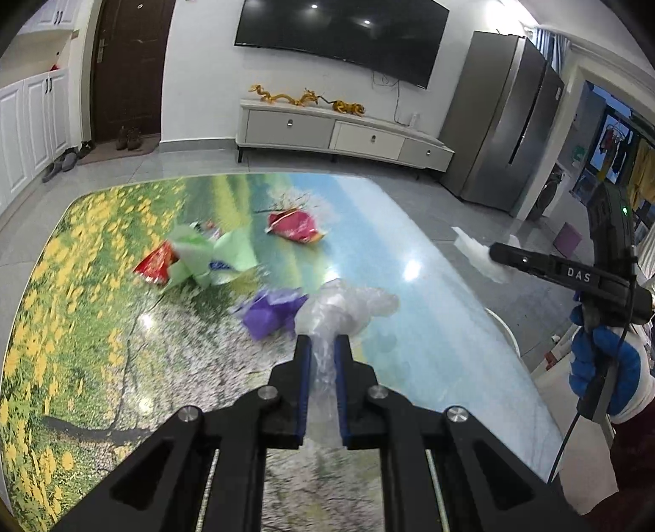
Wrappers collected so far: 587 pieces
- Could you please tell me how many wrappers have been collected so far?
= 587 pieces
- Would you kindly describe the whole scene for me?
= A dark two-jawed gripper reaches over a table printed with a colourful nature scene, where several crumpled wrappers and a piece of clear plastic lie. At the right, a person's blue-gloved hand holds another black gripper device with some whitish plastic at its tip. Behind the table are a low cabinet, a wall-mounted television, a grey refrigerator and a dark door.
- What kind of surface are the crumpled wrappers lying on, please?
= A glossy table with a nature print
- Where along the depth axis is the pink packet at pixel (295, 226), counting from the camera in cm?
= 29.9
- What is the depth value of the purple wrapper at pixel (270, 313) in cm?
= 19.6
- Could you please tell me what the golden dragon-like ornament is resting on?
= The low cabinet with drawers
